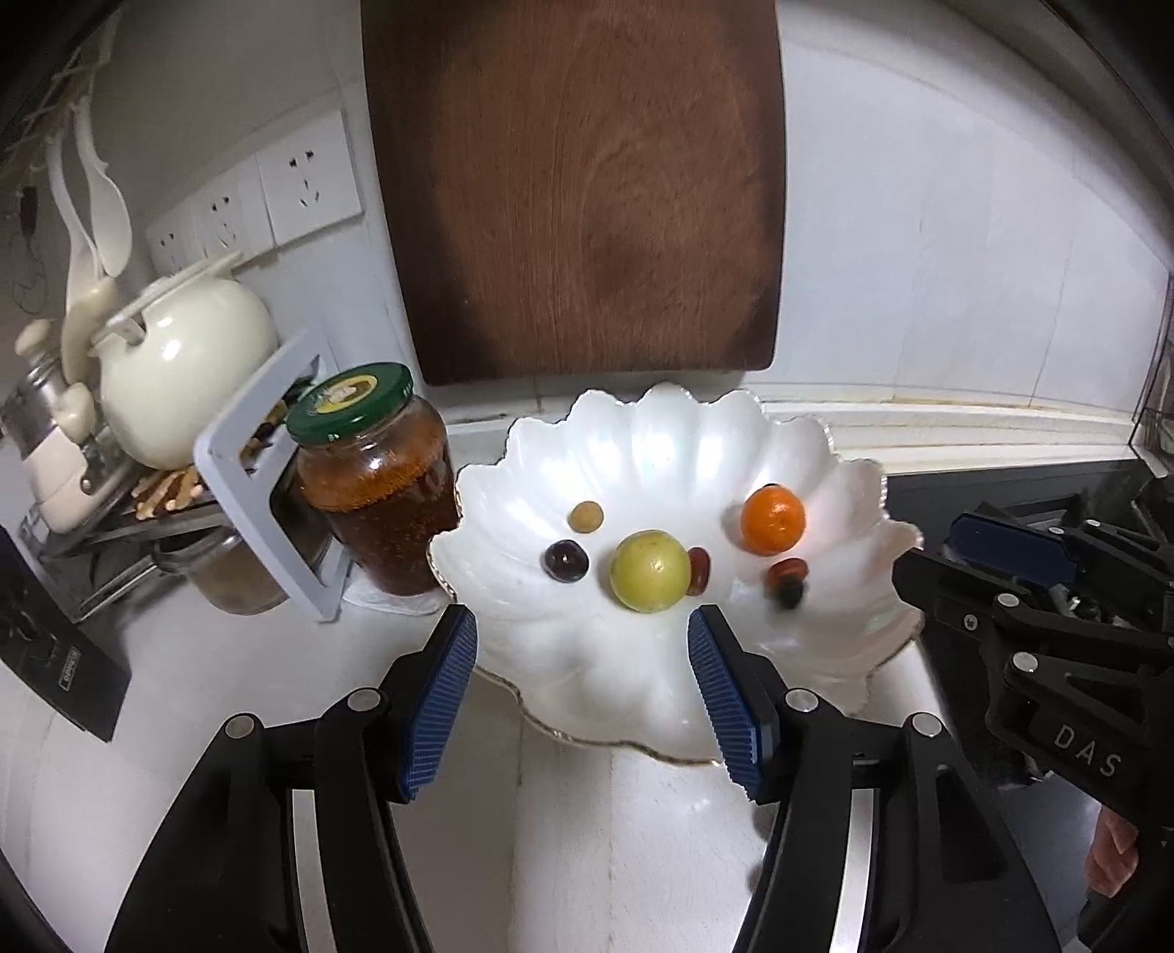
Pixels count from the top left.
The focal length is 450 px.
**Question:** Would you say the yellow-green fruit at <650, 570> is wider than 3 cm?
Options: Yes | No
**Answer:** Yes

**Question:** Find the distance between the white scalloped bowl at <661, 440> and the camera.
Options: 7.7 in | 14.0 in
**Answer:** 14.0 in

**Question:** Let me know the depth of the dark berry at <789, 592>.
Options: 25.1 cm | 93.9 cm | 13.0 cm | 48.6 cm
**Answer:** 25.1 cm

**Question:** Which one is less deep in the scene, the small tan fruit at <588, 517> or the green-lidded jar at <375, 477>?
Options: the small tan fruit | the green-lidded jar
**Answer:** the green-lidded jar

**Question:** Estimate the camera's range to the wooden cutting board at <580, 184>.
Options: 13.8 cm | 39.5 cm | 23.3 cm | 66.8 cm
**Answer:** 23.3 cm

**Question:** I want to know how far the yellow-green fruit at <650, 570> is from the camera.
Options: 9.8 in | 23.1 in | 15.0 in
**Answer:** 9.8 in

